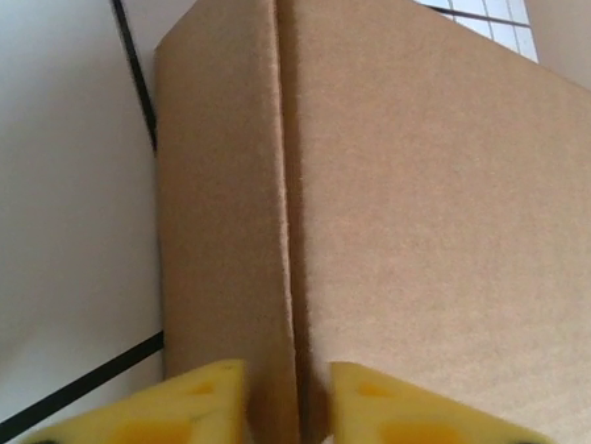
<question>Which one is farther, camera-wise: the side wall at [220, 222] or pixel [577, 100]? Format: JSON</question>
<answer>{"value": "pixel [577, 100]"}</answer>
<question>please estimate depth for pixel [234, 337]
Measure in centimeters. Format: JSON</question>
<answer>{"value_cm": 10.3}</answer>
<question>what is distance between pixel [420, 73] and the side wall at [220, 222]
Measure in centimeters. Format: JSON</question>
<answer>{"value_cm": 6.1}</answer>
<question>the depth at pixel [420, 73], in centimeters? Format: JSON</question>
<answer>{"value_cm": 12.6}</answer>
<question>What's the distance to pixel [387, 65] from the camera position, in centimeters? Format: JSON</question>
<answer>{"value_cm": 11.7}</answer>
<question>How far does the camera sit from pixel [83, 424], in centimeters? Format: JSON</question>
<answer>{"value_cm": 6.7}</answer>
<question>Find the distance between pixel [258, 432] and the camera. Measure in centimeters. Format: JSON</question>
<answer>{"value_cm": 9.4}</answer>
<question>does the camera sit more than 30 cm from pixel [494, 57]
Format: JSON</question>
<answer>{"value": false}</answer>
